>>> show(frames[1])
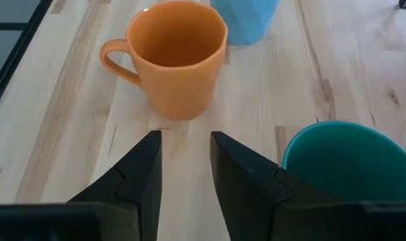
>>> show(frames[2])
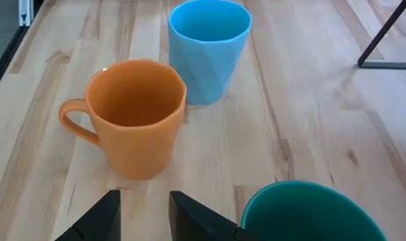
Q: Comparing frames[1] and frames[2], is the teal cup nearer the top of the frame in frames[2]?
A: no
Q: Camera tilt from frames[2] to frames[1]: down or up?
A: down
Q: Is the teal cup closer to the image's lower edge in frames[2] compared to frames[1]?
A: yes
